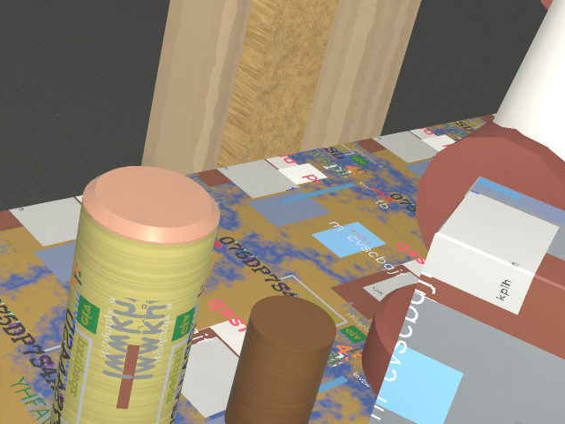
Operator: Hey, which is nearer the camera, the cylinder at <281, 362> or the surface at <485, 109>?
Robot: The cylinder at <281, 362>.
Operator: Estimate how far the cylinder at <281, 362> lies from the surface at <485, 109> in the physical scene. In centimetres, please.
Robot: Roughly 245.5 cm.
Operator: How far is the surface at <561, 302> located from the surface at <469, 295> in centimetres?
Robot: Roughly 3.4 cm.
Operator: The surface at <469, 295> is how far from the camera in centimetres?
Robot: Roughly 37.9 cm.
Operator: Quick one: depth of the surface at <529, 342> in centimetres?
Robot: Roughly 37.6 cm.
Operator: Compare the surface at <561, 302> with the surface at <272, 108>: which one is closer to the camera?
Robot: The surface at <561, 302>.
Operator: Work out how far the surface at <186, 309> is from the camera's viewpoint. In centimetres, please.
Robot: Roughly 40.0 cm.
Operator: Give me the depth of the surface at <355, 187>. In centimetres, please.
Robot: Roughly 72.8 cm.
